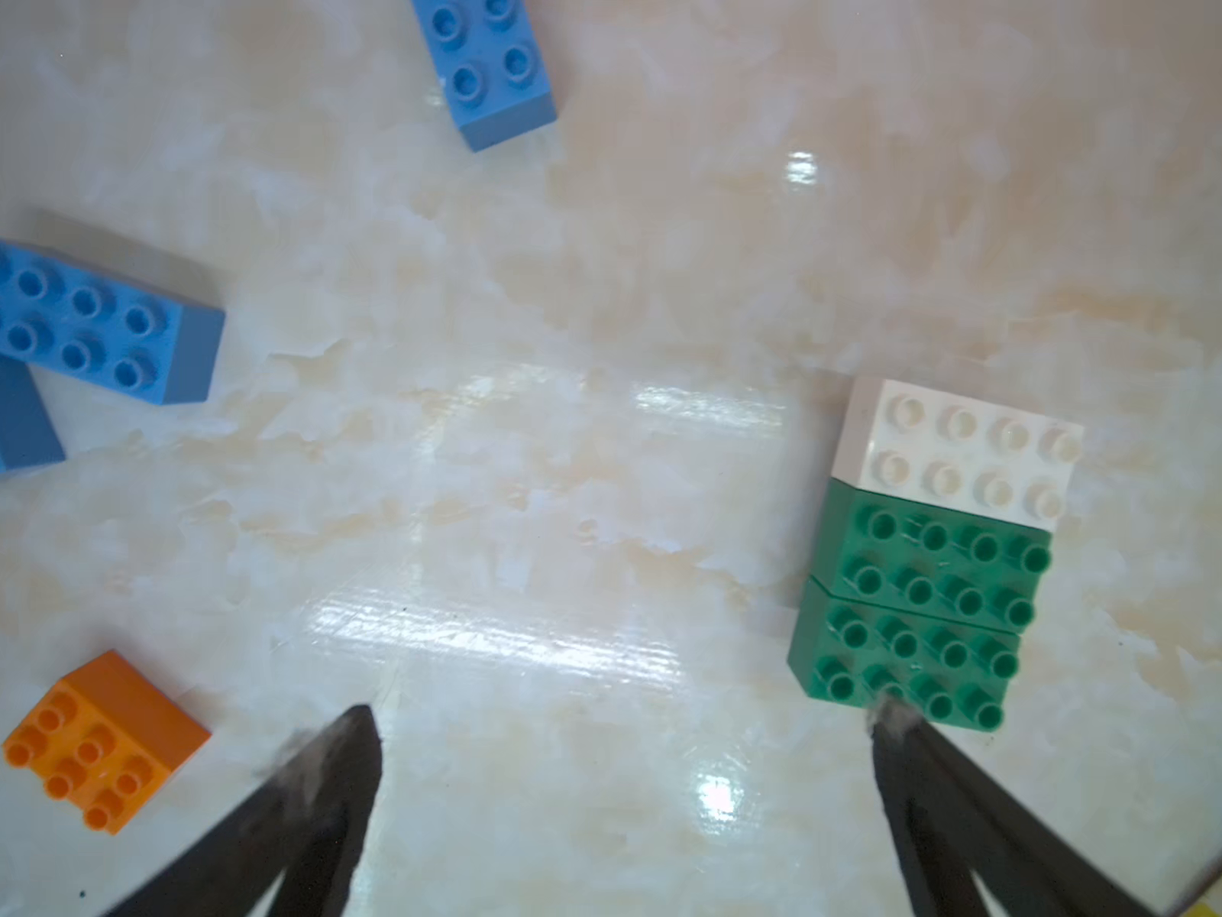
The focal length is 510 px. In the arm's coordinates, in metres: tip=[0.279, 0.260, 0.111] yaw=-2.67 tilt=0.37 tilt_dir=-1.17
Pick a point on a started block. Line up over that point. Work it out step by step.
Started block: pixel (932, 555)
Spot straight below the gripper: (610, 567)
Error right in the image ≈ 0.100 m
Error up in the image ≈ 0.014 m
Image right, in the arm's axes = (cos(yaw), sin(yaw)) = (cos(-2.67), sin(-2.67)) = (-0.891, -0.454)
Image up, in the arm's axes = (-sin(yaw), cos(yaw)) = (0.454, -0.891)
Move = error right × image right + error up × image up = 0.100 × (-0.891, -0.454) + 0.014 × (0.454, -0.891) = (-0.083, -0.058) m
Target = tip + move = (0.279, 0.260) + (-0.083, -0.058) = (0.196, 0.202) m
Length of the move = √((-0.083)² + (-0.058)²) = 0.101 m
Lined up already (within 0.02 m)? 0.101 ≥ 0.02, so no
